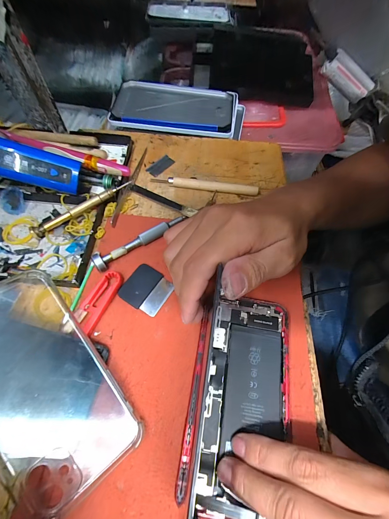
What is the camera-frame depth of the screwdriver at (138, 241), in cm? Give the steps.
Edge pixels: (92, 262), (186, 218)
Actual span across the view ~ 10.5 cm
Span in the image = sqrt((186 - 92)**2 + (262 - 218)**2) = 104 px
Focal length ~ 240 px
Depth = focal length * actual span / span in the image = 240 * 10.5 / 104 = 24.2 cm
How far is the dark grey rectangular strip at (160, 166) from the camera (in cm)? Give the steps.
Edge pixels: (149, 174), (170, 157)
Actual span across the view ~ 3.4 cm
Span in the image = sqrt((170 - 149)**2 + (174 - 157)**2) = 27 px
Depth = focal length * actual span / span in the image = 240 * 3.4 / 27 = 30.2 cm
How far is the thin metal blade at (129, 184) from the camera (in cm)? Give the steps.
Edge pixels: (146, 148), (111, 224)
Actual span across the view ~ 9.9 cm
Span in the image = sqrt((146 - 111)**2 + (224 - 148)**2) = 84 px
Depth = focal length * actual span / span in the image = 240 * 9.9 / 84 = 28.3 cm
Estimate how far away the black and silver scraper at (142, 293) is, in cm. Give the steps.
Edge pixels: (129, 276), (165, 302)
Actual span across the view ~ 4.1 cm
Span in the image = sqrt((165 - 129)**2 + (302 - 276)**2) = 44 px
Depth = focal length * actual span / span in the image = 240 * 4.1 / 44 = 22.4 cm
